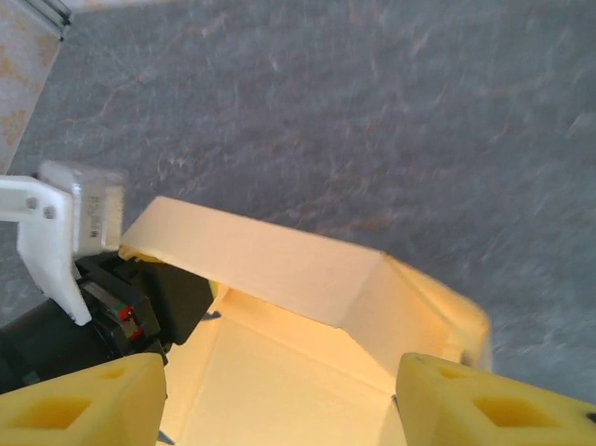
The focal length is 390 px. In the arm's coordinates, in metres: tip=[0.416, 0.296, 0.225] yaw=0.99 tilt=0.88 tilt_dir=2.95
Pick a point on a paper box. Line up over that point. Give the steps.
Paper box: at (282, 381)
Spot straight below the gripper: (405, 363)
Offset right in the picture ≈ -0.081 m
Offset up in the picture ≈ -0.011 m
Picture right, in the arm's axes = (cos(yaw), sin(yaw)) = (cos(0.99), sin(0.99)) = (0.549, 0.836)
Picture up, in the arm's axes = (-sin(yaw), cos(yaw)) = (-0.836, 0.549)
Move = offset right × picture right + offset up × picture up = -0.081 × (0.549, 0.836) + (-0.011) × (-0.836, 0.549) = (-0.035, -0.074) m
Goal = tip + move = (0.416, 0.296) + (-0.035, -0.074) = (0.381, 0.222) m
Distance to move = √((-0.035)² + (-0.074)²) = 0.082 m
Lined up to begin with (within 0.02 m)? 0.082 ≥ 0.02, so no
